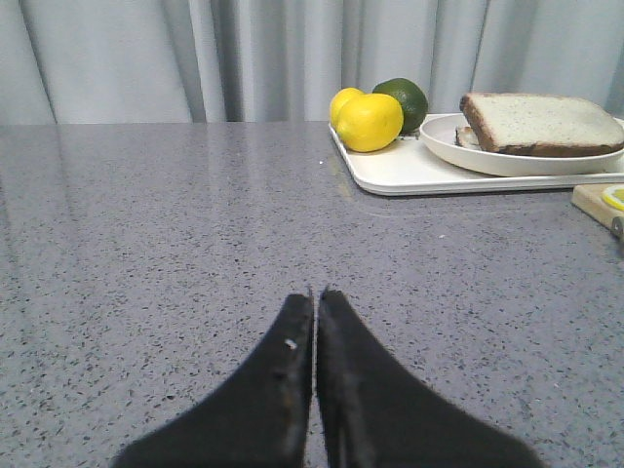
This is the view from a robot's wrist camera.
I need to know which is nearer the camera, pixel (467, 96) or pixel (605, 65). pixel (467, 96)
distance camera pixel (49, 215)
[mm] Roughly is fine. Number only. 391
Please report the distance between the lens and pixel (580, 240). [mm] Roughly is fine. Number only. 342
How far away from the viewer does pixel (378, 222) sit? [mm] Roughly is fine. Number only. 371
Distance from pixel (86, 49) to pixel (49, 215)? [mm] Roughly is fine. Number only. 349
How much farther from the camera is pixel (86, 49) than pixel (334, 401)? [mm] Roughly is fine. Number only. 558
